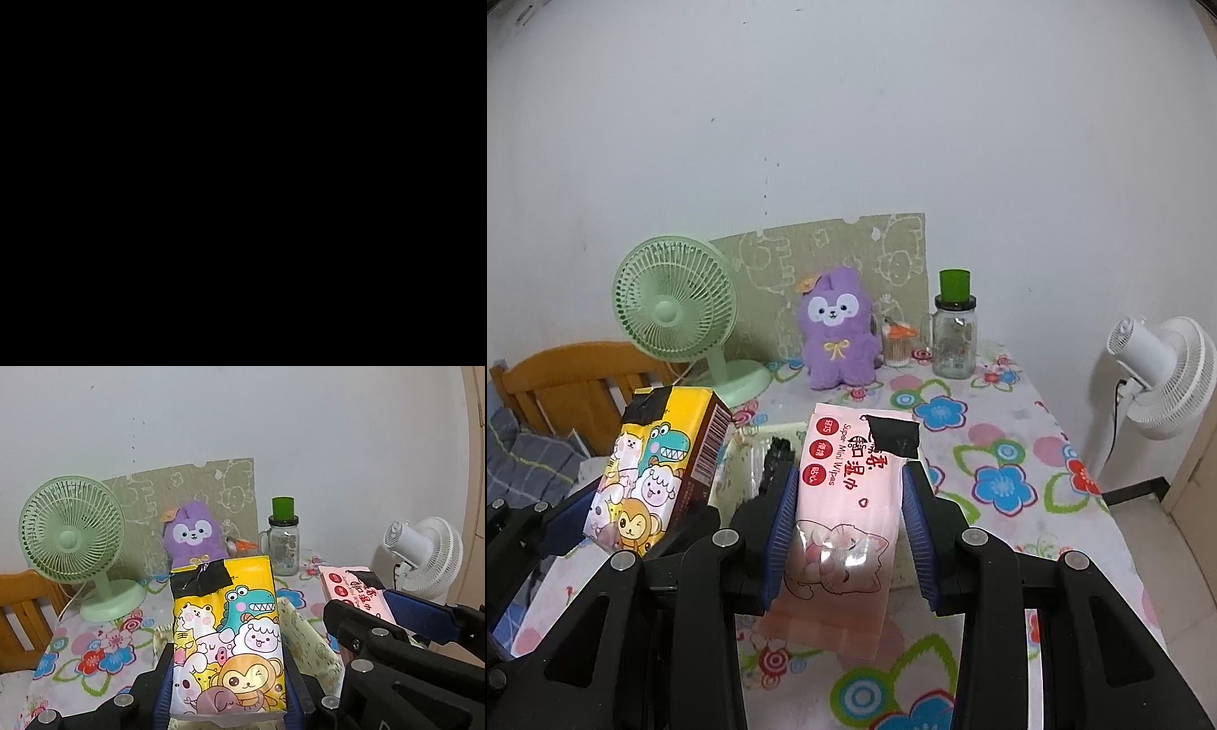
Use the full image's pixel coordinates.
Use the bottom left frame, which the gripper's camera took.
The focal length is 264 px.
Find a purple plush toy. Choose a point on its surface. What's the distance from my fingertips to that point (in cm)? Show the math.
Where the fingertips would meet: pixel (224, 650), depth ≈ 13.1 cm
Purple plush toy: pixel (194, 534), depth ≈ 59.6 cm
Ahead = object depth - fingertip depth = 59.6 - 13.1 = 46.5 cm
Right of the fingertips ≈ -6.8 cm
Down from the fingertips ≈ -14.5 cm
Total distance = √(ahead² + right² + down²) = √(46.5² + (-6.8)² + (-14.5)²) = 49.2 cm
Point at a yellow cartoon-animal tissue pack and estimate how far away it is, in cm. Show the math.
Pixel: (228, 638)
Opposite edges: (175, 646), (280, 639)
Apparent size = √((280 - 175)² + (646 - 639)²) = 105 px
Physical size ≈ 4.3 cm
Depth = focal length · physical size / apparent size = 264 · 4.3 / 105 = 10.8 cm
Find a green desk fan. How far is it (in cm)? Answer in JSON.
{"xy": [74, 536], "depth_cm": 40.4}
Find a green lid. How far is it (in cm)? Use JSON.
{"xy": [284, 509], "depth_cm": 56.7}
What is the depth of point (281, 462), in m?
0.647
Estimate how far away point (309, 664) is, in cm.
30.4
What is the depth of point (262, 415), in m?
0.579
